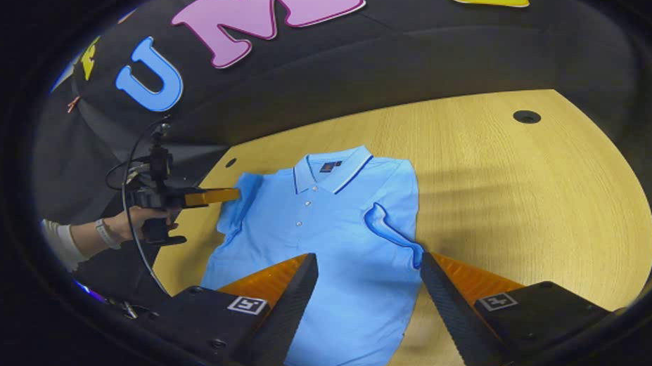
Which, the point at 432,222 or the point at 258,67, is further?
the point at 258,67

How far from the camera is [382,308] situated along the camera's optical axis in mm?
231

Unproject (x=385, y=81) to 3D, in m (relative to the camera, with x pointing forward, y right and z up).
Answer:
(0.460, 0.132, 0.271)

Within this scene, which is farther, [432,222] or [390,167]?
[390,167]

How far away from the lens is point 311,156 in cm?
51.2

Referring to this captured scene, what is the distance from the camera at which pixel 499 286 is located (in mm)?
74

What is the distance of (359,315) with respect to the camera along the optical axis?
239 mm

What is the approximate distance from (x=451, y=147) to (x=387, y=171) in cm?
12.8

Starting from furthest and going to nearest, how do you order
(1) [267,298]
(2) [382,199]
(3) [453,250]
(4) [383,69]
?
(4) [383,69] > (2) [382,199] > (3) [453,250] > (1) [267,298]

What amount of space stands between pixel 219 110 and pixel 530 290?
2.517 feet

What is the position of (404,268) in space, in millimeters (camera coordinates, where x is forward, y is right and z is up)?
(252, 94, -125)

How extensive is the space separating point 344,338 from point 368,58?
0.568 m

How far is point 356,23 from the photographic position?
33.0cm

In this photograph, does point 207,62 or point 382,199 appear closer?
point 382,199

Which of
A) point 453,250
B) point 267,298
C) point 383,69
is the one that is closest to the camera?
point 267,298

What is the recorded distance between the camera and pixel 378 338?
8.10 inches

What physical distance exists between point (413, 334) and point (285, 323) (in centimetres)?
20.1

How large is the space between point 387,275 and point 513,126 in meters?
0.372

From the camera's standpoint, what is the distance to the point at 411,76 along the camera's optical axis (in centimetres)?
43.3

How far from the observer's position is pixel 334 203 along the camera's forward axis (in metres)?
0.382

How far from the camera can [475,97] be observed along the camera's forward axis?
16.13 inches

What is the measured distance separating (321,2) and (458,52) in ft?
1.000

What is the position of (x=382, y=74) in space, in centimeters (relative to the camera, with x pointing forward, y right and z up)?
(44.3, 12.2, 28.2)
